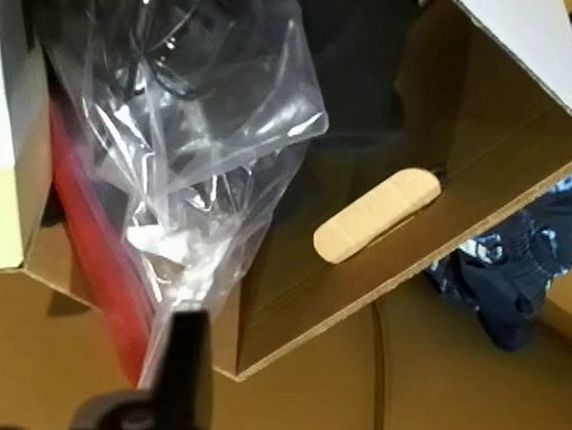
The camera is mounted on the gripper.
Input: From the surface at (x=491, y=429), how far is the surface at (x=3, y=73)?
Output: about 679 mm
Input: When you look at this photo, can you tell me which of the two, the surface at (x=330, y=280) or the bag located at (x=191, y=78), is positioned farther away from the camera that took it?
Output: the surface at (x=330, y=280)
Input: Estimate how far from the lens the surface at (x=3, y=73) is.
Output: about 359 mm
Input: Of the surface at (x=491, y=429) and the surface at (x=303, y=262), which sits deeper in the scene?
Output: the surface at (x=491, y=429)
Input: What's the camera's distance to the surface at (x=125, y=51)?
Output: about 412 mm
